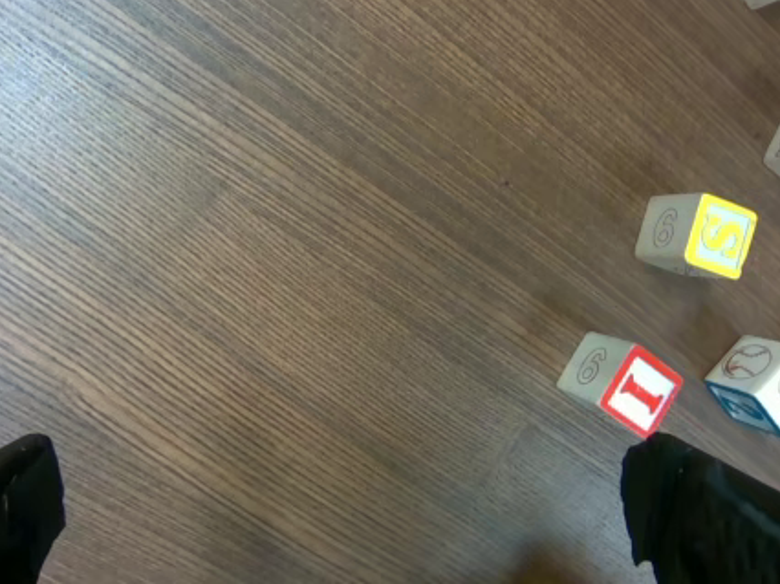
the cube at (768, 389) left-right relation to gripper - Right
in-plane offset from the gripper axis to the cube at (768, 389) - Right 178 millimeters; down 90 millimeters
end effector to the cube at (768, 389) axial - 131 millimeters
